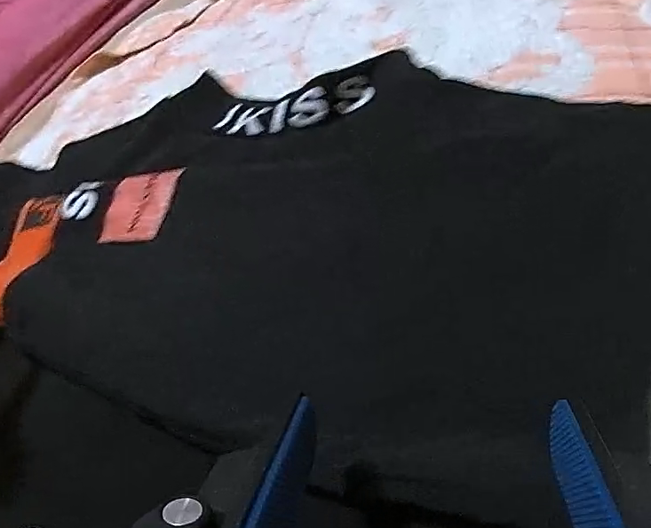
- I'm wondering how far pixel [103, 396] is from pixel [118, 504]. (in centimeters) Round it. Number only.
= 5
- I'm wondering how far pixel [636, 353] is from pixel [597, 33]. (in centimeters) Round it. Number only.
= 22
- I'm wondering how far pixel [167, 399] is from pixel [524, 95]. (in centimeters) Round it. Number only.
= 19
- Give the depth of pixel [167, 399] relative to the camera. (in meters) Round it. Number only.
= 0.18
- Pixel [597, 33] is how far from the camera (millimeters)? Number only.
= 267
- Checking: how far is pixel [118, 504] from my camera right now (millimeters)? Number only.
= 168
